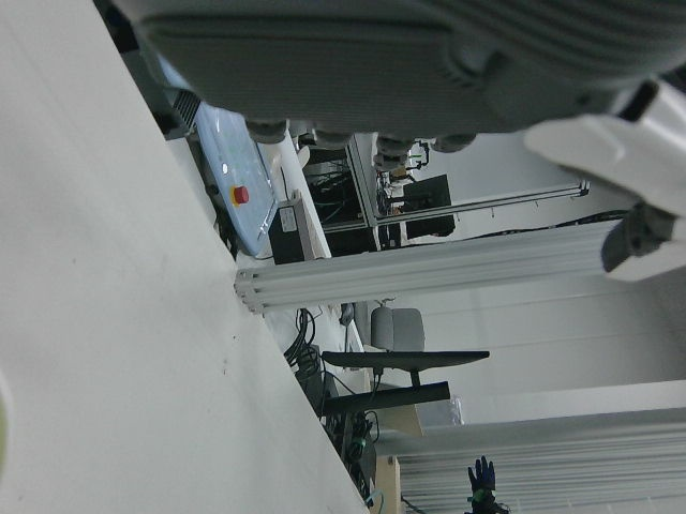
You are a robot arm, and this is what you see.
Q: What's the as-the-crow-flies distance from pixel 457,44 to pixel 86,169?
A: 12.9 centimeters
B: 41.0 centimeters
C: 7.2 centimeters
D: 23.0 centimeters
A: B: 41.0 centimeters
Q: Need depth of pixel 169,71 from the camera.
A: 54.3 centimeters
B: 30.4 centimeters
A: A: 54.3 centimeters
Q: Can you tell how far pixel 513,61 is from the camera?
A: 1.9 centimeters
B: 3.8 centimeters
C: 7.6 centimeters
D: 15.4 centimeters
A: C: 7.6 centimeters
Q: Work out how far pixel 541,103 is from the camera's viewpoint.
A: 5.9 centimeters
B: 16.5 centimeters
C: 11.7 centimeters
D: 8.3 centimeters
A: D: 8.3 centimeters
